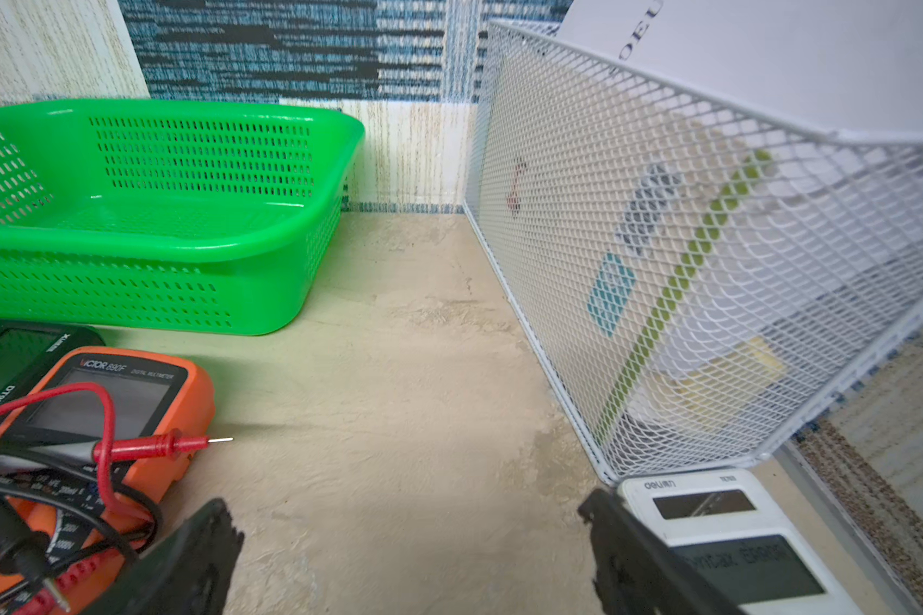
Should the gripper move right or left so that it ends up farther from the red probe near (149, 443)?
Right
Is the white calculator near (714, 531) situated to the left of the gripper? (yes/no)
No
